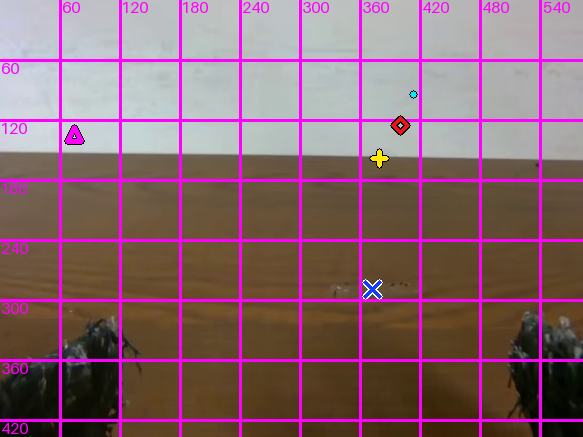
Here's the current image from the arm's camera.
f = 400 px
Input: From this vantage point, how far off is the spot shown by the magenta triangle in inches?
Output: approx. 24.6 in
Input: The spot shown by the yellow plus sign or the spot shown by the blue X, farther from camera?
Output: the spot shown by the yellow plus sign
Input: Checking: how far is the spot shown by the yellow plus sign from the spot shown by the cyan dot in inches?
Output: approx. 4.2 in
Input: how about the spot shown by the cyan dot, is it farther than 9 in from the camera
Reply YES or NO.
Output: YES
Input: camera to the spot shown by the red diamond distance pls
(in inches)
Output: approx. 23.0 in
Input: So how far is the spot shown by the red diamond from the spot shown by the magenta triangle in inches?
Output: approx. 19.8 in
